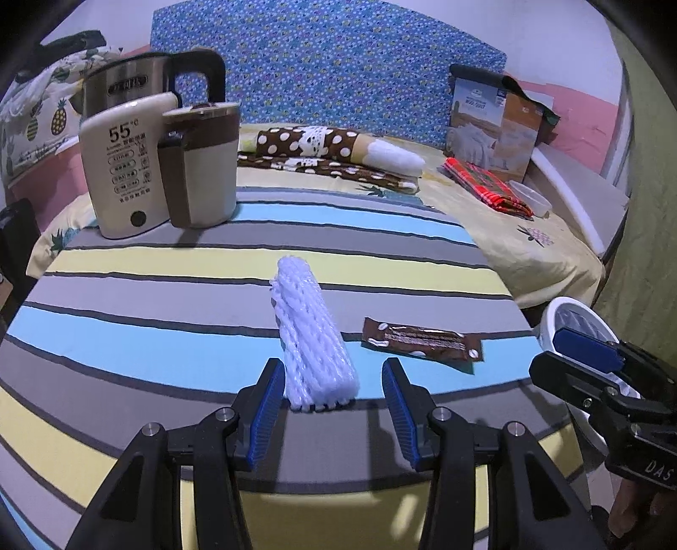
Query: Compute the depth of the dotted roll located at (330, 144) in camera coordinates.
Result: roughly 588 millimetres
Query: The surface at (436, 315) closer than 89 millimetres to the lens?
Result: no
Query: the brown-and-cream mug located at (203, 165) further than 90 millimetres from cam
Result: yes
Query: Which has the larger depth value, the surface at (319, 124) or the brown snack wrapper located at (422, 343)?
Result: the surface at (319, 124)
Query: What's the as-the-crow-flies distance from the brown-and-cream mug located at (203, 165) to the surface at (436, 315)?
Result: roughly 257 millimetres
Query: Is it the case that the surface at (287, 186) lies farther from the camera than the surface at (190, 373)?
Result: yes
